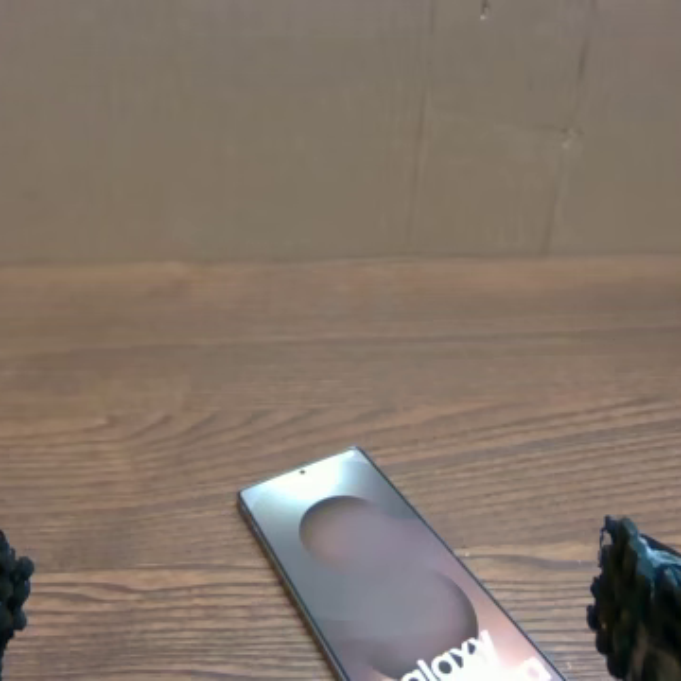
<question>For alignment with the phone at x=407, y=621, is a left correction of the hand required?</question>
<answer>No</answer>
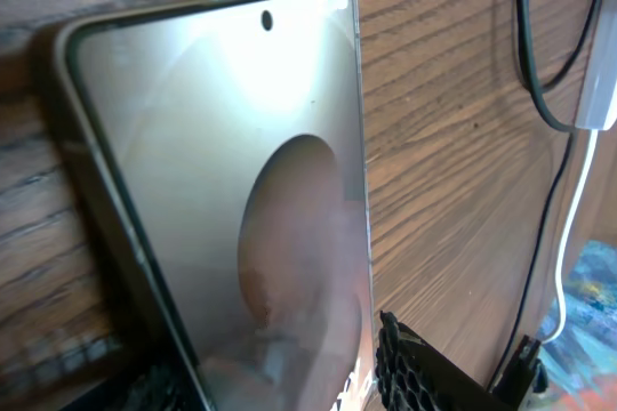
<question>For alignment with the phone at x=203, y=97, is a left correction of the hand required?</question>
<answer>Yes</answer>
